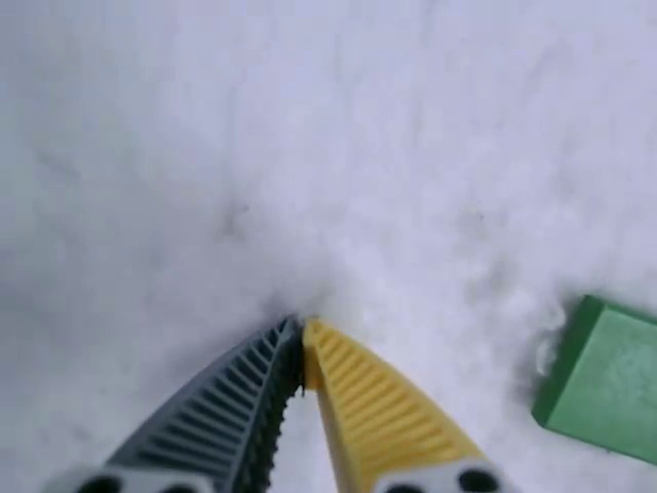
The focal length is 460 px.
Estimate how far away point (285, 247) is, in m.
0.12
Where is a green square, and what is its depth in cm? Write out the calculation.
Position in the image: (606, 381)
Edges: (591, 444), (635, 311)
Size in pixels = √((635 − 591)² + (444 − 311)²) = 140 px
Real size ≈ 3.5 cm
Distance = focal length × real size ÷ size in pixels = 460 × 3.5 ÷ 140 = 11.5 cm
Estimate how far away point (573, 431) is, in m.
0.12
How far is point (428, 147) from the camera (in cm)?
11.2
